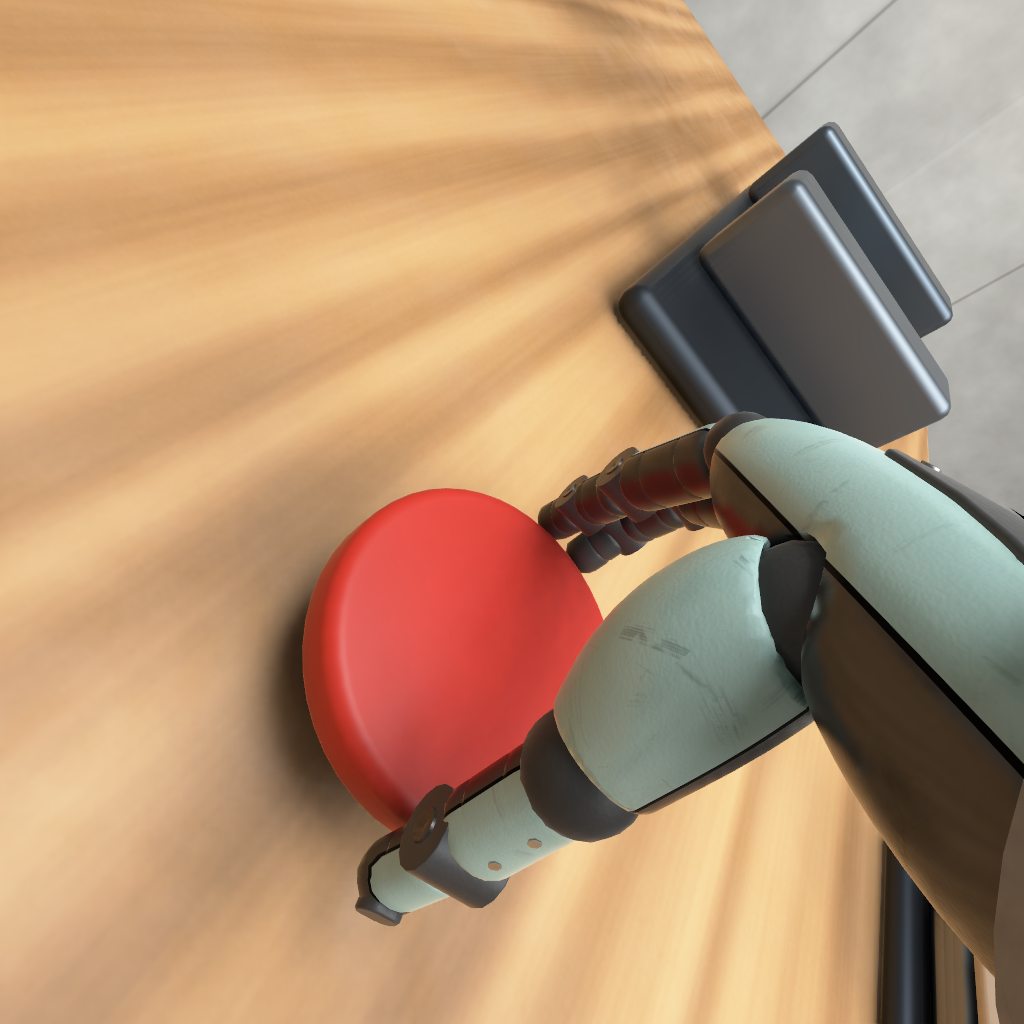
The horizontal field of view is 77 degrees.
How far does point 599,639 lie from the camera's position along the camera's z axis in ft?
0.280

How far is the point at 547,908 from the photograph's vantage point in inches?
6.87

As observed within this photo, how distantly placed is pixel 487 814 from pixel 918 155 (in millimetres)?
1733

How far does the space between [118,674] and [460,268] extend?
0.199 meters

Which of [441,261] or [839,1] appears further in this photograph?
[839,1]

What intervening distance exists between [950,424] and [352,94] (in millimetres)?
1776

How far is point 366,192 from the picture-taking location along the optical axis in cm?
24.6

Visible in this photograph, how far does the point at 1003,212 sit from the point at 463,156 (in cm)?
155.7

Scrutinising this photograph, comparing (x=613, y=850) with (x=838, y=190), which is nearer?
(x=613, y=850)

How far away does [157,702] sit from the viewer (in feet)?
0.441

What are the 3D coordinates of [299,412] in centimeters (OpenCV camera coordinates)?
(-6.2, -2.9, 18.6)

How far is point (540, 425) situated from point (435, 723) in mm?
151

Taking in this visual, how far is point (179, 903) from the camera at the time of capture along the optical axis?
0.406 ft

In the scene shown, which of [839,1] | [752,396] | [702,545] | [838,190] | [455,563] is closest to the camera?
[455,563]

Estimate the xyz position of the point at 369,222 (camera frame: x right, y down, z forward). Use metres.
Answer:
(-0.054, -0.109, 0.240)

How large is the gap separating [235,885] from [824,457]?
0.137 meters

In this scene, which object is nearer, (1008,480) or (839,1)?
(839,1)

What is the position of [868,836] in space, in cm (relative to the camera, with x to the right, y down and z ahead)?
(16.6, 15.1, 29.7)

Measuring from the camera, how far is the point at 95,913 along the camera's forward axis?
0.115 meters

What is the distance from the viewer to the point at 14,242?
0.153 m

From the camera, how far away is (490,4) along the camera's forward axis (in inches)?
15.60

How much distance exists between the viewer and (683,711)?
0.075 metres

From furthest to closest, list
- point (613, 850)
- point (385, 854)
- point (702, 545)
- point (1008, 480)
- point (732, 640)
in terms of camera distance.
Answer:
point (1008, 480) → point (702, 545) → point (613, 850) → point (385, 854) → point (732, 640)
